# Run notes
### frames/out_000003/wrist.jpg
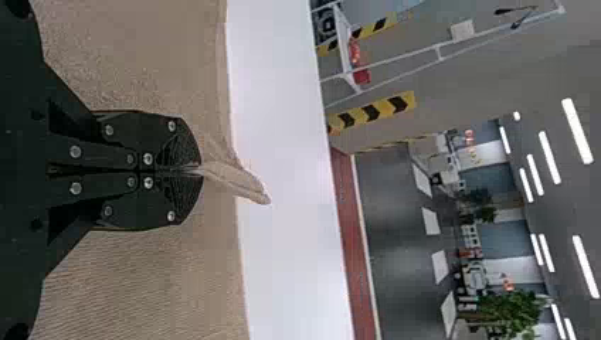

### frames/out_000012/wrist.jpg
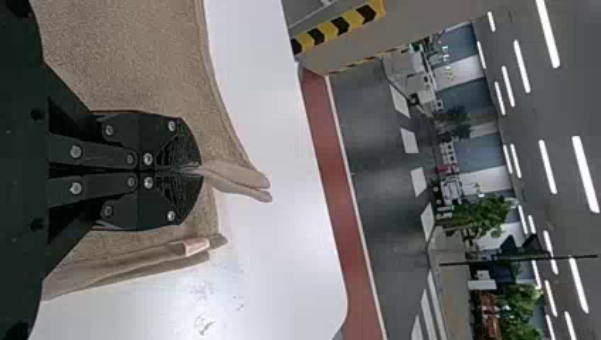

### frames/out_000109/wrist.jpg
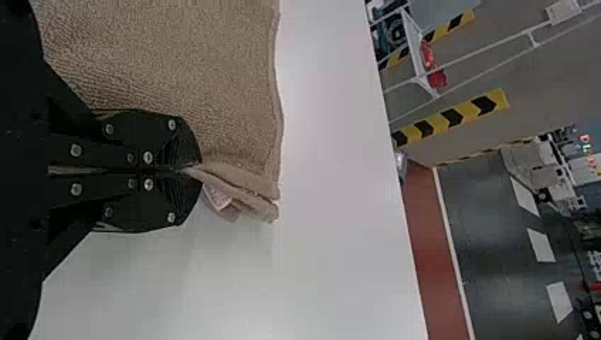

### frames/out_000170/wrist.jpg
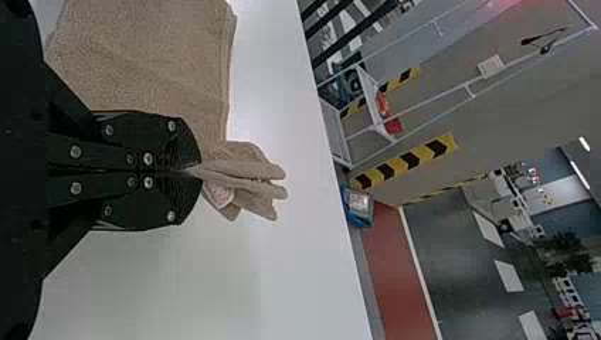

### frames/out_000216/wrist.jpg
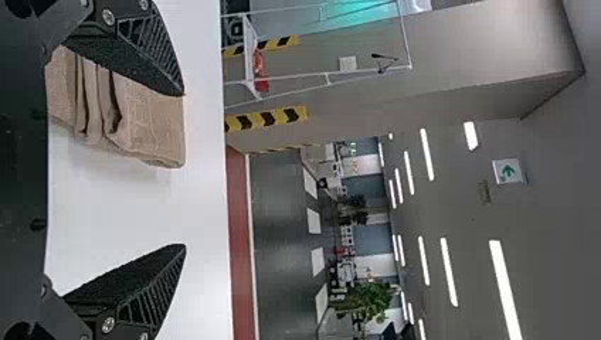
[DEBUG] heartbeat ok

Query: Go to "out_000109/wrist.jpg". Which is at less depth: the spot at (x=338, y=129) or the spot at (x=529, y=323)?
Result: the spot at (x=338, y=129)
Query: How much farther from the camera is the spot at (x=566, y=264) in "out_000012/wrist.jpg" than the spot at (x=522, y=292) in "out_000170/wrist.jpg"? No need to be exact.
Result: 1.1 metres
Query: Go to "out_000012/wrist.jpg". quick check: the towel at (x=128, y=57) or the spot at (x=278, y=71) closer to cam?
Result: the towel at (x=128, y=57)
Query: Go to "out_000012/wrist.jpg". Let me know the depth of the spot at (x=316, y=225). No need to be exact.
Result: 0.5 metres
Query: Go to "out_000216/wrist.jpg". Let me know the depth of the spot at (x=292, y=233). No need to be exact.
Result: 5.2 metres
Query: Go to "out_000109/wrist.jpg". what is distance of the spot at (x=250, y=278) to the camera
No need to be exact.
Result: 0.2 metres
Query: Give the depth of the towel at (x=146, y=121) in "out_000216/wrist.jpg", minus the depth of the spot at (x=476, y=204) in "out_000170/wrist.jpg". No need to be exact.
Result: -6.1 metres
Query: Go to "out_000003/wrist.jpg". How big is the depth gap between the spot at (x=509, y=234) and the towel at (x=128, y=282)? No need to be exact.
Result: 12.0 metres
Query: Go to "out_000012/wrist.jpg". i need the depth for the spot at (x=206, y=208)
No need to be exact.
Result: 0.3 metres
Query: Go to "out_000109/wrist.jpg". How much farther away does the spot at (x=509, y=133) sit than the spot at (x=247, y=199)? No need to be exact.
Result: 2.0 metres
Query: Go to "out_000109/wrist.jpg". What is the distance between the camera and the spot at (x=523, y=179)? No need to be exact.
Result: 6.5 metres
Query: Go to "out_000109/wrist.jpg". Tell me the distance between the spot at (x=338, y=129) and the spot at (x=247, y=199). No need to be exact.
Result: 0.2 metres
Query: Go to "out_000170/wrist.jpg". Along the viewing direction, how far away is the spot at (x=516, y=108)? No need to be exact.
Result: 1.7 metres
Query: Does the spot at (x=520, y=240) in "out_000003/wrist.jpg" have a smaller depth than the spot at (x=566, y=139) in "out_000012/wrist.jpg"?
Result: no
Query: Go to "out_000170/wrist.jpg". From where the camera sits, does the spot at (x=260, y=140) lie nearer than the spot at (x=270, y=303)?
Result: no
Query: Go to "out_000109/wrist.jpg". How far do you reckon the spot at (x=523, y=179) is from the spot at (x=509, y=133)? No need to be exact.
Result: 5.4 metres
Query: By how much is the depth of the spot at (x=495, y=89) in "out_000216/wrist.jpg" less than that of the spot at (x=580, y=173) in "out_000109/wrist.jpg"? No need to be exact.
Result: 7.6 metres
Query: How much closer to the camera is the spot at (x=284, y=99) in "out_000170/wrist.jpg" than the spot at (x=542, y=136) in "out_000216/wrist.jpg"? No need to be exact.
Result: 2.1 metres
